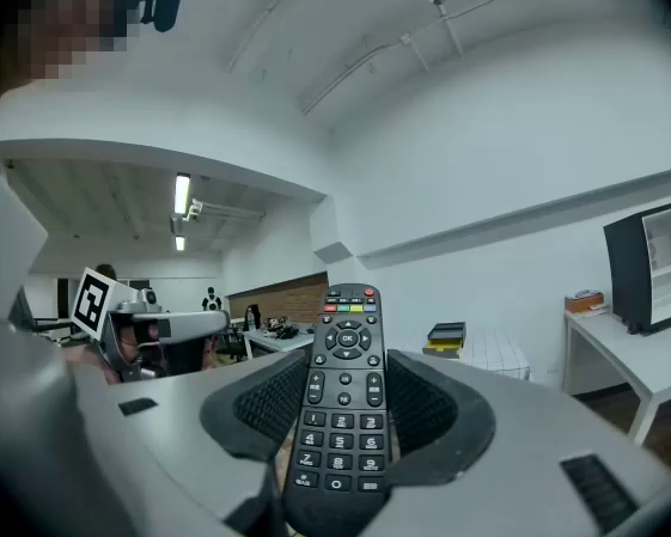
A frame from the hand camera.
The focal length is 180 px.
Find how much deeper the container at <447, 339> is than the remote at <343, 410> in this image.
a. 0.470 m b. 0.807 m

b

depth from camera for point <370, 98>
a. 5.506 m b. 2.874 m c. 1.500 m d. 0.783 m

c

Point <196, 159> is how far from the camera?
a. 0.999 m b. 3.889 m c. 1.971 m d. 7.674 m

a

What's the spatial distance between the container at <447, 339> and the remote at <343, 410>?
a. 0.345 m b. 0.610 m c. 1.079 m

c

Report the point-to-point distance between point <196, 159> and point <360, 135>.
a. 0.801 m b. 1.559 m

b

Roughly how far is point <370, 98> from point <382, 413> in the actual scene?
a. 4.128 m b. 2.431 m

b

